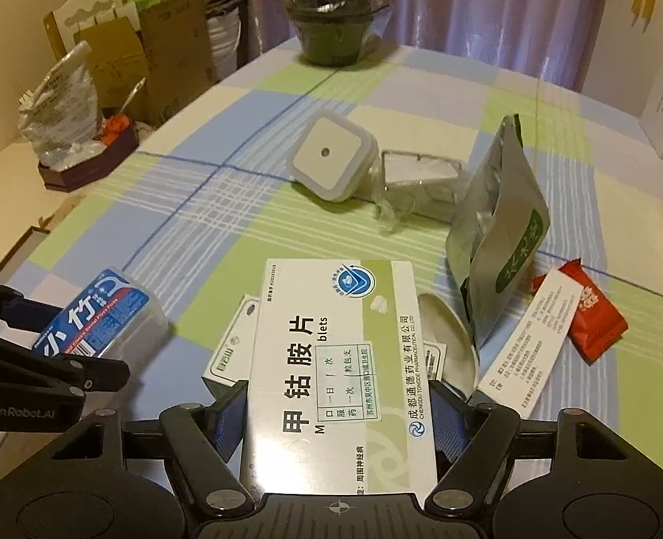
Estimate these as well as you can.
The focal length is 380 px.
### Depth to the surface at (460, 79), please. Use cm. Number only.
51.5

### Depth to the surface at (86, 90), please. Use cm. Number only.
84.7

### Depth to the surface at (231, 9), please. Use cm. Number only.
121.7

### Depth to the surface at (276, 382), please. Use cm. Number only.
13.1

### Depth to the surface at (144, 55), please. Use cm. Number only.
88.2

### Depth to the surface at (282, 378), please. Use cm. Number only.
13.3

